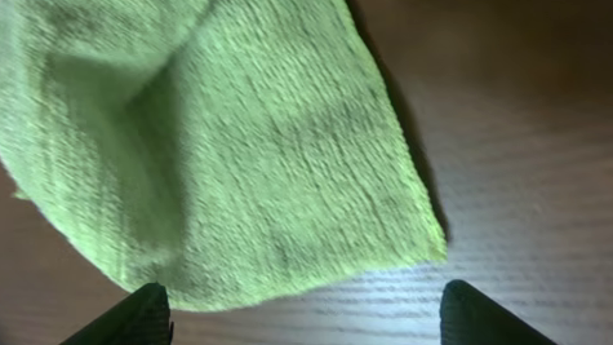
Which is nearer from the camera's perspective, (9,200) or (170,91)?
(170,91)

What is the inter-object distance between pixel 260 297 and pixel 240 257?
0.066ft

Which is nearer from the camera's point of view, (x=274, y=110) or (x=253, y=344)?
(x=274, y=110)

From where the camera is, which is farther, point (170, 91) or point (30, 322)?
point (30, 322)

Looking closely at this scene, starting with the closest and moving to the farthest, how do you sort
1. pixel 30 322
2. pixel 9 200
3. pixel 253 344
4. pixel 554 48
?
1. pixel 554 48
2. pixel 253 344
3. pixel 9 200
4. pixel 30 322

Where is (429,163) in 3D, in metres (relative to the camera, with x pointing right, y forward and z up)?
(0.044, 0.152, 0.003)

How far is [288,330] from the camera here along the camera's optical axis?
199mm

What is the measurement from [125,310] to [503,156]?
0.400 feet

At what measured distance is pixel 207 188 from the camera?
19.0cm

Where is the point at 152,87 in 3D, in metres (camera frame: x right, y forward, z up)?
(-0.069, 0.184, 0.038)

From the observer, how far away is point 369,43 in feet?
0.49

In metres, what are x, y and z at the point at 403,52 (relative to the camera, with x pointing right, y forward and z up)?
(0.033, 0.144, 0.042)

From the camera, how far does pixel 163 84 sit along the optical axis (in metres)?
0.18

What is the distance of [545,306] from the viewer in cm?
14.9

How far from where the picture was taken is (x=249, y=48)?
161 mm

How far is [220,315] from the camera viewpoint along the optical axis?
21.5 cm

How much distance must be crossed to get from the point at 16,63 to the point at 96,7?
0.04 meters

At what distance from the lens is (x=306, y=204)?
0.557 feet

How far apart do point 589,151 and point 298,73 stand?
3.93 inches

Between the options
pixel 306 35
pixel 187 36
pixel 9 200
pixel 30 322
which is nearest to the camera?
pixel 306 35

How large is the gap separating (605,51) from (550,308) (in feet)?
0.28

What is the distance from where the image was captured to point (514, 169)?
141mm
